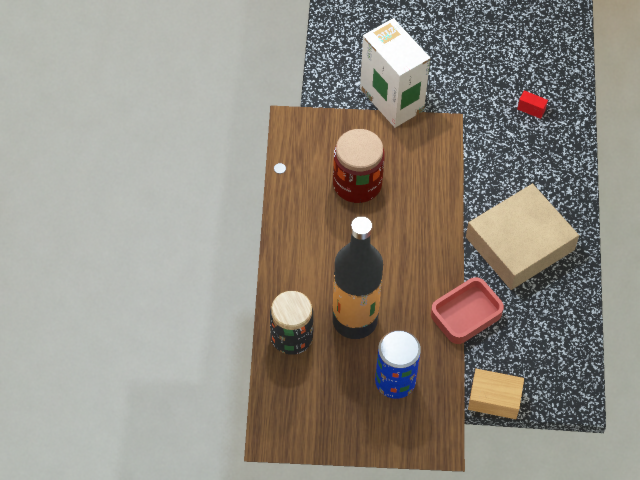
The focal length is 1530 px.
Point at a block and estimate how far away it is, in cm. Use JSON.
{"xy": [532, 104], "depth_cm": 273.8}
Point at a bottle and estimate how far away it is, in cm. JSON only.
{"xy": [357, 283], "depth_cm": 236.5}
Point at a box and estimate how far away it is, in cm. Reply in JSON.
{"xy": [394, 72], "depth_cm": 262.1}
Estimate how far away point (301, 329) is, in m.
2.439
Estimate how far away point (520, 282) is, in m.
2.578
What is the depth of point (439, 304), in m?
2.543
